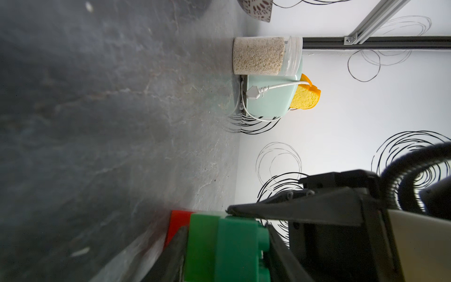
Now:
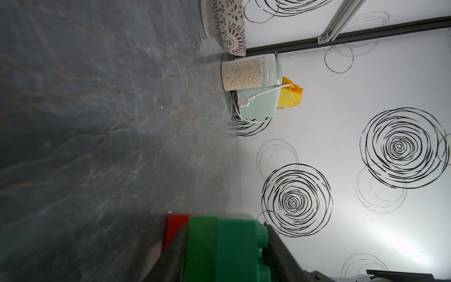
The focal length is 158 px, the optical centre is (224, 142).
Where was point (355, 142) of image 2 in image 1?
[367, 160]
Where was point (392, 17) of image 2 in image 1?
[433, 26]
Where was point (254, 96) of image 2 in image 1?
[267, 88]
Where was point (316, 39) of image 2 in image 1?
[342, 39]
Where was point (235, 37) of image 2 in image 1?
out of view
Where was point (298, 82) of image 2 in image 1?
[316, 83]
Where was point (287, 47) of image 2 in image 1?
[309, 43]
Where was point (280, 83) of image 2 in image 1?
[297, 79]
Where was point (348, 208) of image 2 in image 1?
hidden
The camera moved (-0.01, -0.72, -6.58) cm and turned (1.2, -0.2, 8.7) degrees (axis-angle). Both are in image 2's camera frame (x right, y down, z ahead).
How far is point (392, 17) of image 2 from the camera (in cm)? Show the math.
In image 1: (433, 26)
Lens distortion: small, but non-square pixels can throw off triangulation
Depth by eye ~ 58.7 cm
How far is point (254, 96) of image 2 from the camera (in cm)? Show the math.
In image 1: (267, 88)
Lens distortion: small
Without the rotation = (267, 88) rotated by (-1.2, 0.2, -8.7) degrees = (259, 86)
Parallax in y = 86 - 96 = -10 px
Pixels from centre = 86 - 142 = -56 px
Depth = (focal length * move down - pixels from centre * move ahead) / parallax = (158 * (-0.72) - (-56) * (-6.58)) / (-10) = (-113.76 - 368.48) / (-10) = -482.24 / (-10) = 48.2 cm
